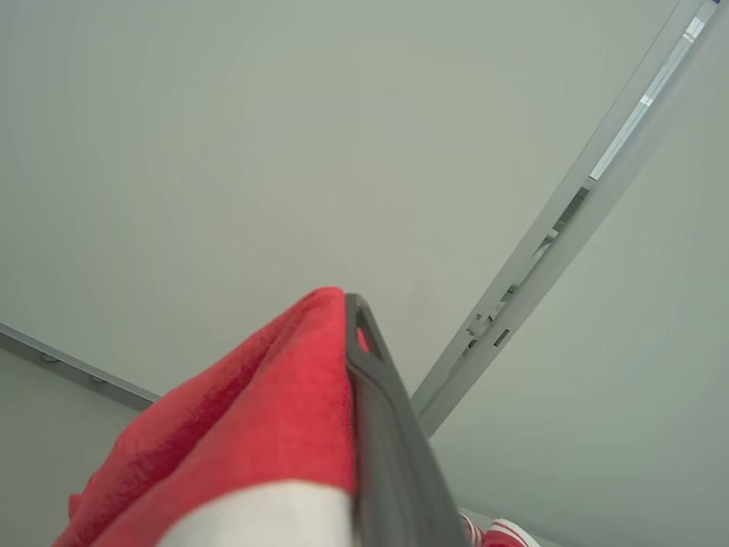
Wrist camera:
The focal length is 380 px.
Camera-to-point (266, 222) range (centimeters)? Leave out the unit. 55.6
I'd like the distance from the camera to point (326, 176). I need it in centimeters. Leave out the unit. 53.4
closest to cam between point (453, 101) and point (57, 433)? point (453, 101)
